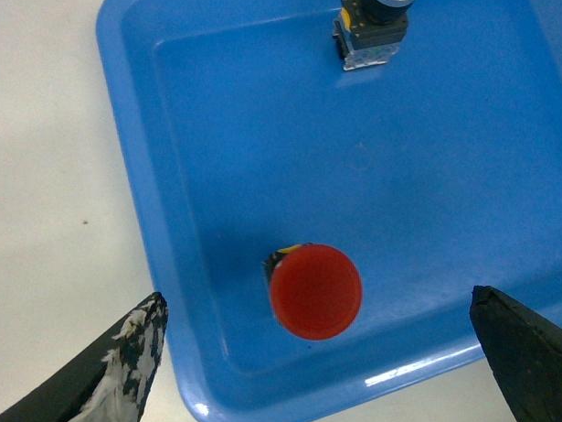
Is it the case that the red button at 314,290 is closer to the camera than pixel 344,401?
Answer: yep
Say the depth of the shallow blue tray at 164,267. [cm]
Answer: 18.8
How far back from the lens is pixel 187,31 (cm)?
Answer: 24.0
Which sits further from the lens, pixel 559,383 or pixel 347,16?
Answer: pixel 347,16
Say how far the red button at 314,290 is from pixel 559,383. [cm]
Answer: 8.7
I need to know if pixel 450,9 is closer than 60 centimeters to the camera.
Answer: yep
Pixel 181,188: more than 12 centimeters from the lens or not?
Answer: yep
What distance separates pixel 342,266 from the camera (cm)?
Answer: 15.1
